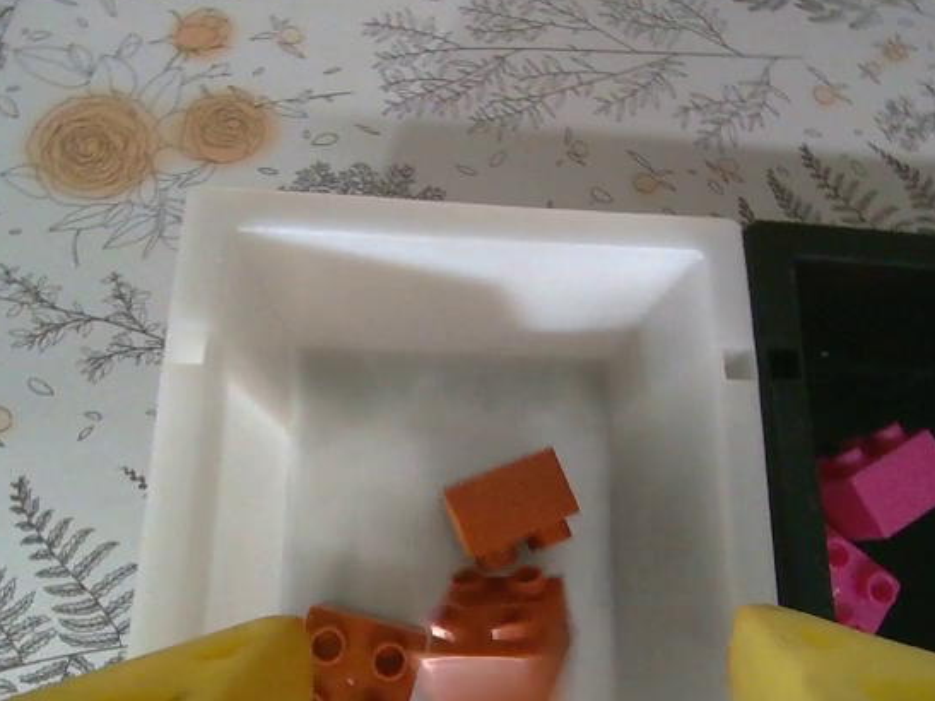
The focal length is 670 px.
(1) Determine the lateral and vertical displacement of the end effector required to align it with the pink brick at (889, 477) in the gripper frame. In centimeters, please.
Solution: 10.7 centimeters right / 3.0 centimeters down
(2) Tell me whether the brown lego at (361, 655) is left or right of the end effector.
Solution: Left
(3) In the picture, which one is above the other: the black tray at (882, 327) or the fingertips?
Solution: The black tray at (882, 327)
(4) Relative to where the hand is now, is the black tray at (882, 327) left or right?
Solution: Right
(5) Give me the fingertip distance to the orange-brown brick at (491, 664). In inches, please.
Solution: 2.5 inches
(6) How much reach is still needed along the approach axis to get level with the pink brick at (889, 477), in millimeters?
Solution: 91 millimeters
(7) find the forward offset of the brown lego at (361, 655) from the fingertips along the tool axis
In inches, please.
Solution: 2.2 inches
